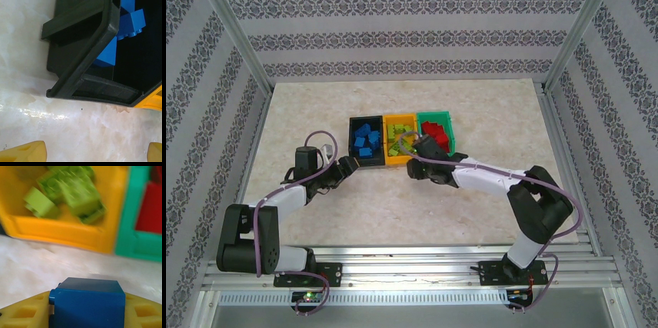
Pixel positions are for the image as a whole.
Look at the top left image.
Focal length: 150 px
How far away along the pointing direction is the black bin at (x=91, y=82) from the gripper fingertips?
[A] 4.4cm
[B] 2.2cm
A
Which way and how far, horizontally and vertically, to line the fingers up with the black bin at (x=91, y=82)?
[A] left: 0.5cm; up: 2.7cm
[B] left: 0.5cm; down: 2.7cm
A
